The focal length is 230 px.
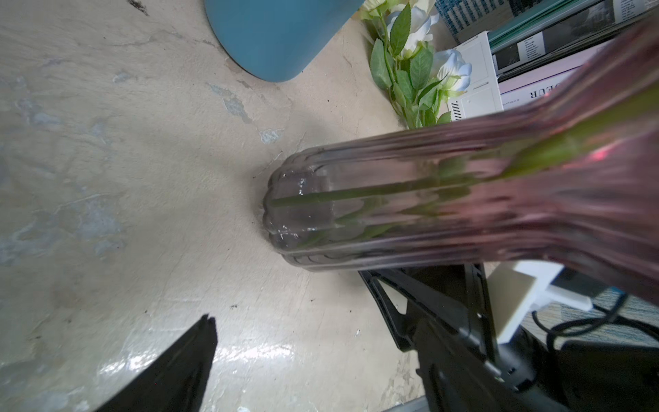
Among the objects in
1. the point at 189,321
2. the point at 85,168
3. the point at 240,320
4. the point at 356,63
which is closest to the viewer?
the point at 85,168

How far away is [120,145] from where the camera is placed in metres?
0.14

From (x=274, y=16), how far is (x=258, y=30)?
0.68 inches

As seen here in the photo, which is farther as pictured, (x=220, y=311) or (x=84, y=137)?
(x=220, y=311)

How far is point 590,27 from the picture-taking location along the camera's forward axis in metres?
0.37

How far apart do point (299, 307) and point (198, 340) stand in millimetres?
141

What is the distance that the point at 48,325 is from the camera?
0.12 m

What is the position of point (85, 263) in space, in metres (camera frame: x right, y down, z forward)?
(-0.131, 0.034, 0.130)

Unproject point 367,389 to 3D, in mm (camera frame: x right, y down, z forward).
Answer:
(55, 199, 259)

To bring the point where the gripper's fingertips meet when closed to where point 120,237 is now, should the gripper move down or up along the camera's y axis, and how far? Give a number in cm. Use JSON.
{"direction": "up", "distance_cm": 2.9}

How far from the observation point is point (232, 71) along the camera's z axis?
19.5 cm

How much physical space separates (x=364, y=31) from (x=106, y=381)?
416 mm

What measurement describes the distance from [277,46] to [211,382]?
0.23 meters

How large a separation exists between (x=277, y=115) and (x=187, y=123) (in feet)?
0.26

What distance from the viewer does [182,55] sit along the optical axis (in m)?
0.17

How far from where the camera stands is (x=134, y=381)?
2.52 inches

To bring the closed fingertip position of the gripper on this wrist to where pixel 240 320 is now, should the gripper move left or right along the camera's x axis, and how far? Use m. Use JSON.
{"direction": "left", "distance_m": 0.061}

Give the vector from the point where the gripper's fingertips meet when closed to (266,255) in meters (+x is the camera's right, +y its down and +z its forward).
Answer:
(-0.045, -0.006, 0.103)

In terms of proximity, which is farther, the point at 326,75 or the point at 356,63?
the point at 356,63

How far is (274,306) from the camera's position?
19.8 cm

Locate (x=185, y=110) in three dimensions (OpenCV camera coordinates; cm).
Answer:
(-9.8, -6.2, 17.0)

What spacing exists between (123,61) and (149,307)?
0.15 meters

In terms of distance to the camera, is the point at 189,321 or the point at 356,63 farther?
the point at 356,63

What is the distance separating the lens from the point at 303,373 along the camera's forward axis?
210mm

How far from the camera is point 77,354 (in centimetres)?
12.4

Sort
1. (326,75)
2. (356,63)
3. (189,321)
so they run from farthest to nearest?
(356,63) > (326,75) > (189,321)

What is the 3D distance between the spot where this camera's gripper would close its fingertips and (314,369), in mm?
158
